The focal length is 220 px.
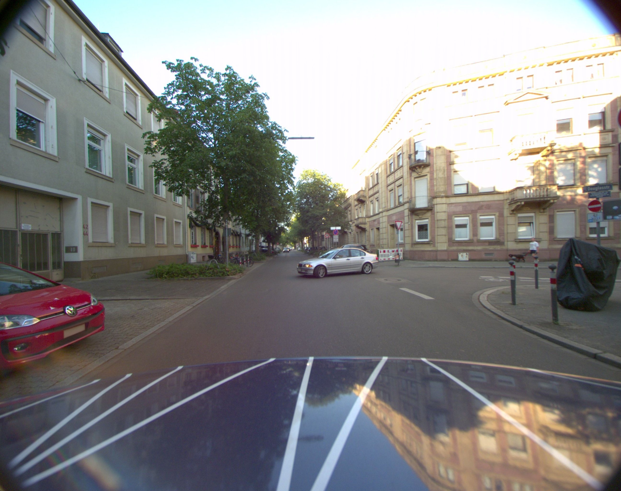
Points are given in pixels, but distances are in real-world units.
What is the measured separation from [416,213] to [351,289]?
12719mm

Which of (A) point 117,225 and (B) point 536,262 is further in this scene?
(A) point 117,225

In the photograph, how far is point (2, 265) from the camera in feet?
25.0

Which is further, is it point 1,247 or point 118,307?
point 1,247

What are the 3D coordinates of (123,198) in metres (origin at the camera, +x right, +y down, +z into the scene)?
(-10.70, -2.84, 12.44)

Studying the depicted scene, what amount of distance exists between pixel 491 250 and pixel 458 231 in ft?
8.14

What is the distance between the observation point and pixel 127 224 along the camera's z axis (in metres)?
12.7

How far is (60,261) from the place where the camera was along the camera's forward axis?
9496 mm

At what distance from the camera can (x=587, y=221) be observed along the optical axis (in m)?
7.32

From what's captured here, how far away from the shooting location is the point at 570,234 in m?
15.2

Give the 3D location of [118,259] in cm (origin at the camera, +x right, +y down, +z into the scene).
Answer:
(-1057, 63, 1193)

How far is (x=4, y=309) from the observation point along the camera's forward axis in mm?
2877

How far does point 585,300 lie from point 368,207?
25148mm

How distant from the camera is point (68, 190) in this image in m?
9.30

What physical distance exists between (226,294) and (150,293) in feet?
9.57

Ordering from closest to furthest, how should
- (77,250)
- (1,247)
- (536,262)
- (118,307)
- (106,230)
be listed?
1. (118,307)
2. (536,262)
3. (1,247)
4. (77,250)
5. (106,230)

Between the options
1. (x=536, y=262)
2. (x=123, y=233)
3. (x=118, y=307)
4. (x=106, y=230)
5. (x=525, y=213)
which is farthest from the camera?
(x=525, y=213)

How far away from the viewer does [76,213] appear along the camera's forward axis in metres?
9.64

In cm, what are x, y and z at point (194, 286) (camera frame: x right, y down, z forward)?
(-517, 169, 959)

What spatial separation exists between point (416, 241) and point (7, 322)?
2017 cm

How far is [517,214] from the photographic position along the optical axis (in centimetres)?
1572

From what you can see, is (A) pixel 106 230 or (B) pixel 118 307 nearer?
(B) pixel 118 307

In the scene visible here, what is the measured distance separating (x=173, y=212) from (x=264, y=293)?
14255 millimetres
